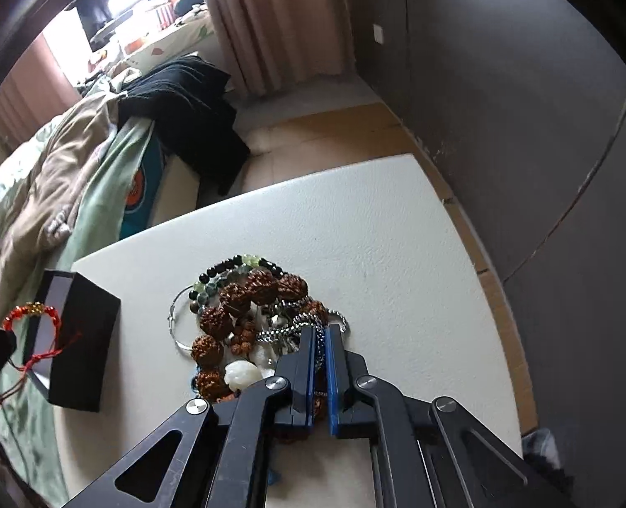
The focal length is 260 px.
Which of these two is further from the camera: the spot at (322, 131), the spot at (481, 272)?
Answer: The spot at (322, 131) is farther.
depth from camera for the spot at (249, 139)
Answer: It's roughly 106.5 cm from the lens.
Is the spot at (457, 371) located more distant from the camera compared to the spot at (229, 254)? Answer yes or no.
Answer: no
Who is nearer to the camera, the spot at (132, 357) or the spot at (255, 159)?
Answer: The spot at (132, 357) is closest.
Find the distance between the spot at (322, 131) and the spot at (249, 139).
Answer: I get 33.9 cm.
